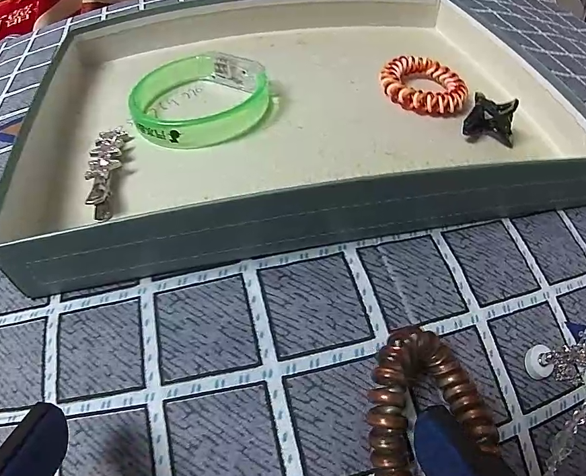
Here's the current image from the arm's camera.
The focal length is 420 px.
Say whether pixel (517, 332) is located less than 3 inches from the camera that shot this.
no
How far is pixel (519, 52) away from pixel (517, 332) in inches? Just the number.
7.6
What's the camera depth reading for pixel (32, 140) in inches? Just the number.
6.7
How far does the camera sit from pixel (379, 158) in inches? Just the number.
7.5
What's the z-distance of pixel (555, 344) from the camera in inches? Just the number.
5.3
From where the camera is, is pixel (519, 52) the more distant one compared to pixel (371, 203)?
yes
I need the actual distance from pixel (555, 344) to pixel (32, 140), not the on-screen one. Give it in inches. Just the number.
9.8
Estimate the true distance between pixel (154, 409) and pixel (371, 203). Give it in inches. Just the number.
4.0
